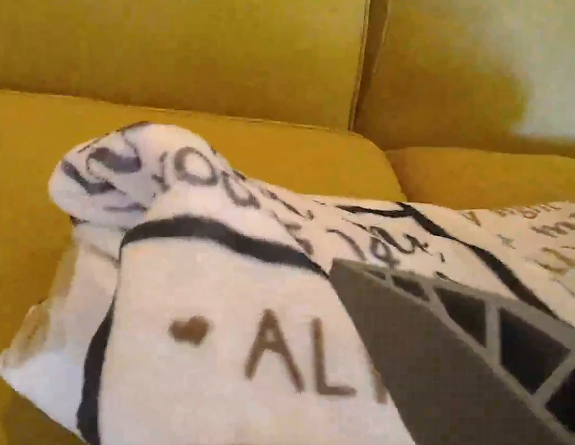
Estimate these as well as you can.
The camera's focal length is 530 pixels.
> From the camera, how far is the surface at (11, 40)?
50.6 cm
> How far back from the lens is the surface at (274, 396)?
20.2 cm
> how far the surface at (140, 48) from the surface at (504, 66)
46.0 cm
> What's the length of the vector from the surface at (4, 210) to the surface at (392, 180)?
38.6 cm
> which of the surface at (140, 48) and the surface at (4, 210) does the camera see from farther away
the surface at (140, 48)
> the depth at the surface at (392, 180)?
57.5 cm
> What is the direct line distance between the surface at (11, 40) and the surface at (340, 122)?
41.8 cm
